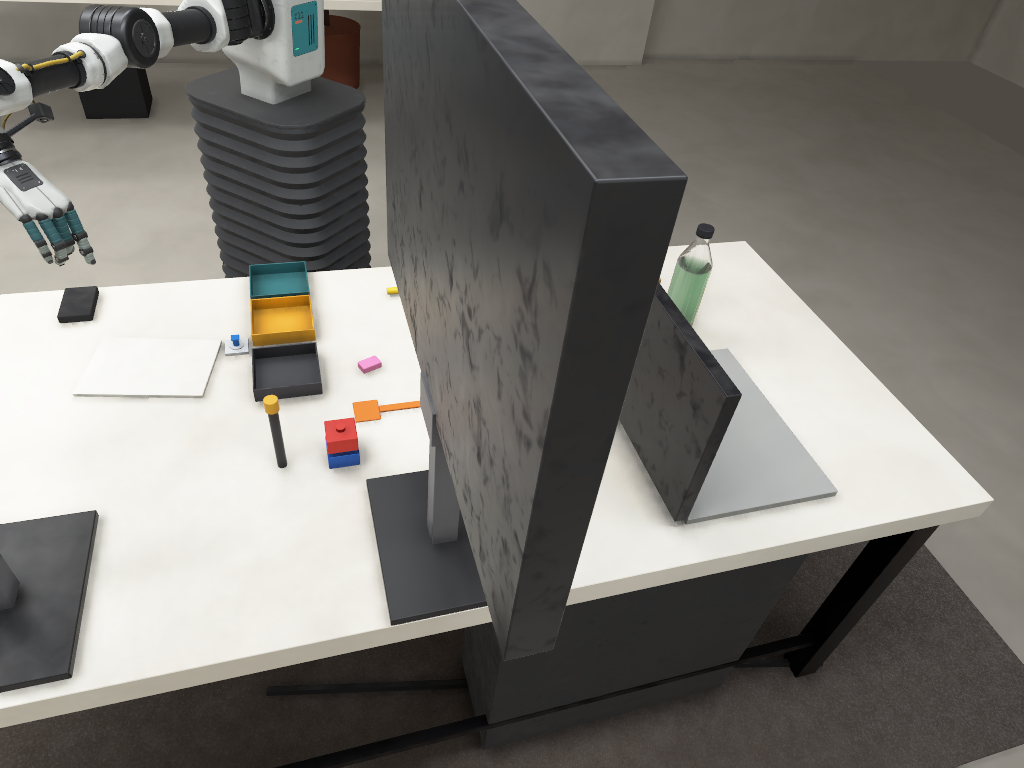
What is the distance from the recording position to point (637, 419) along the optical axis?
123.6 centimetres

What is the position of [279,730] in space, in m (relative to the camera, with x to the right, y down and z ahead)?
(-0.517, 0.770, 1.556)

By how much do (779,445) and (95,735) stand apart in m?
1.553

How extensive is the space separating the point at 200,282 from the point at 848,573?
155.4 cm

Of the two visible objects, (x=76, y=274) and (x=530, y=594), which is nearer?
(x=530, y=594)

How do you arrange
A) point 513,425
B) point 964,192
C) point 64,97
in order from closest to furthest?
point 513,425 < point 64,97 < point 964,192

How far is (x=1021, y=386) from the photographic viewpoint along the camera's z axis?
9.085ft

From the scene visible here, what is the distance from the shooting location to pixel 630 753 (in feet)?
5.226

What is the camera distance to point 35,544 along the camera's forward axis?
3.299 ft

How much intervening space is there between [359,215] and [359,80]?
2.863 metres

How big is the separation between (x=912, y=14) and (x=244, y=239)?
615.5 centimetres

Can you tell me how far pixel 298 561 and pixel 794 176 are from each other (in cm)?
385.7

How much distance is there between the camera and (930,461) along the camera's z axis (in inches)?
52.58

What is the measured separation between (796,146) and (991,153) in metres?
1.405

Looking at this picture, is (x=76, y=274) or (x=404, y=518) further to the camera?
(x=76, y=274)

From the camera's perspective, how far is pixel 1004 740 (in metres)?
1.701

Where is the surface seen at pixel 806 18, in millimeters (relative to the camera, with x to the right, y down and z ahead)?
(2322, -2881, 5519)

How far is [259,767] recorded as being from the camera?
1.497 m

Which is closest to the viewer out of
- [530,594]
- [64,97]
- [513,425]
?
[513,425]

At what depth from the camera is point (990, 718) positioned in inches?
68.45

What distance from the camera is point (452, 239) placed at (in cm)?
64.5

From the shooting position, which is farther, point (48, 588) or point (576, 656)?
point (576, 656)

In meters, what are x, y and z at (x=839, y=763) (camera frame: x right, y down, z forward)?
(0.759, 0.879, 1.622)
